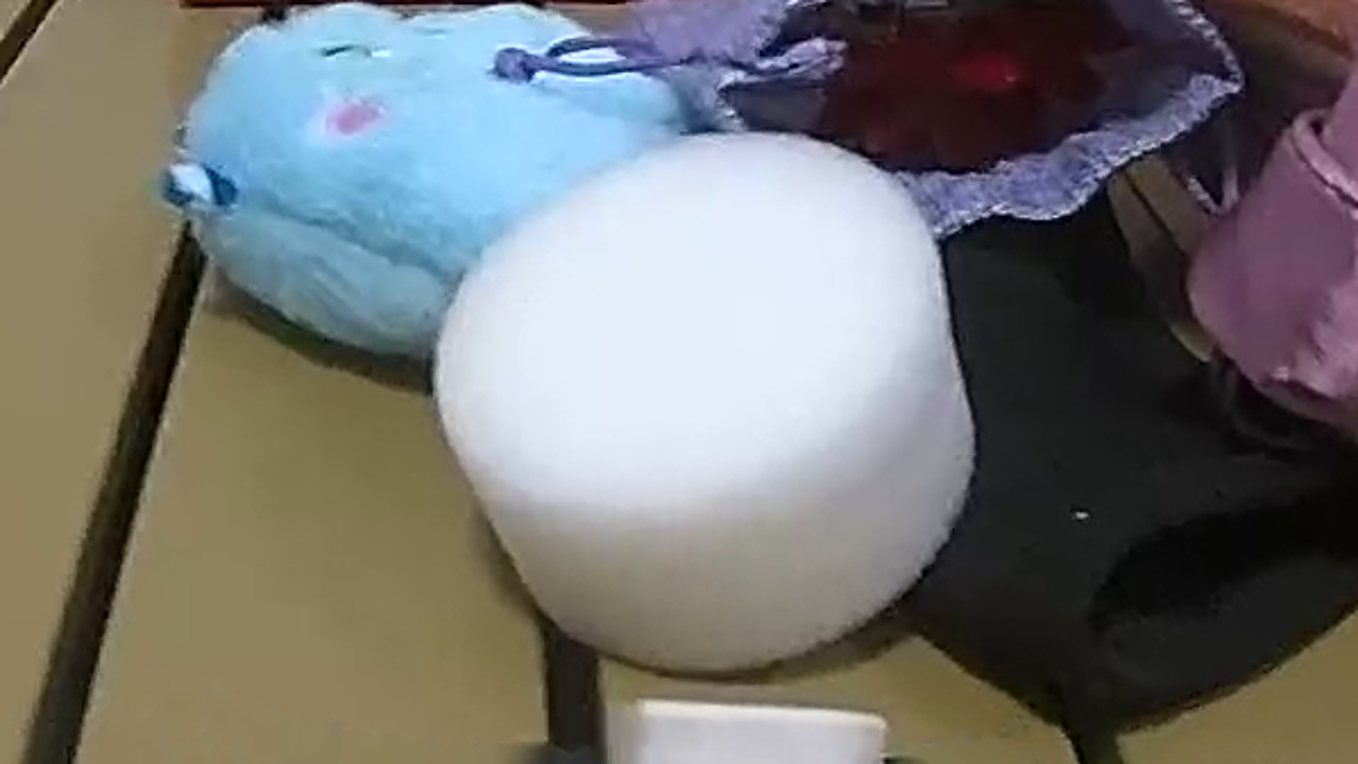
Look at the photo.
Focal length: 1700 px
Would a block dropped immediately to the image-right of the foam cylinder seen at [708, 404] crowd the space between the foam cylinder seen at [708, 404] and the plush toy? no
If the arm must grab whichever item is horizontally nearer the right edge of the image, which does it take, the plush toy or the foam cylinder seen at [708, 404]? the foam cylinder
